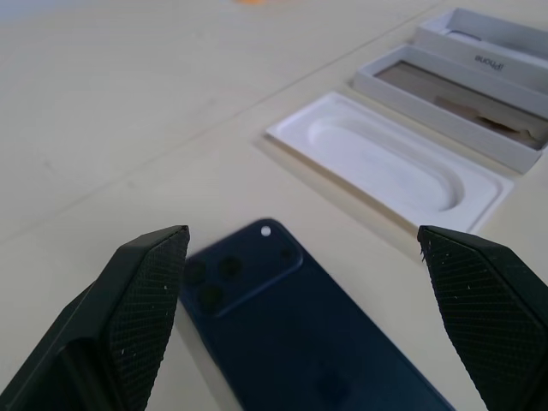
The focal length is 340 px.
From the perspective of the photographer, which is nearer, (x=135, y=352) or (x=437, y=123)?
(x=135, y=352)

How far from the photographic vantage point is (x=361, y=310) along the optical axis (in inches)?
7.14

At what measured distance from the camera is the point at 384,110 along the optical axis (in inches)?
12.51

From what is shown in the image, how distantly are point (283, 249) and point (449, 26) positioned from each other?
403 millimetres

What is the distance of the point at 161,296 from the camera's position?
0.263ft

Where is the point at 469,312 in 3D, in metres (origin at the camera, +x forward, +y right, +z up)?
(0.077, 0.045, -0.024)

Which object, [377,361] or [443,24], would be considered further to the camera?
[443,24]

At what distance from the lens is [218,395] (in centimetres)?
16.3

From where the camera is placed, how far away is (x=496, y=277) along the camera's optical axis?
69 mm

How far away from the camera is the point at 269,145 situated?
284 millimetres

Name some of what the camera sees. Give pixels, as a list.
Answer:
- phone [308,334]

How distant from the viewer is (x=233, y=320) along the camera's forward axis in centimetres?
18.0

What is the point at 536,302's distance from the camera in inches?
2.44

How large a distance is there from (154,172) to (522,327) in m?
0.251

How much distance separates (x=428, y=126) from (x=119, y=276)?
299 mm

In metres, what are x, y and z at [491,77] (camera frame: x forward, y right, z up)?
(0.337, 0.221, 0.133)

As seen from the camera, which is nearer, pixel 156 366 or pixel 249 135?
pixel 156 366

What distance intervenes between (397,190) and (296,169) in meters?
0.077
